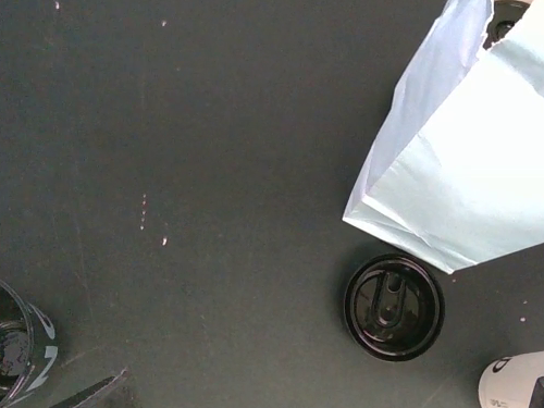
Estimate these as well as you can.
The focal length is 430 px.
Query: Would the loose black lid have to move rightward in the image to sit directly above or below the cream paper coffee cup?
Options: yes | no
Result: yes
Query: If the loose black lid and the cream paper coffee cup swapped places, on which side of the loose black lid would the cream paper coffee cup then be in the image, right or left?
Options: left | right
Result: left
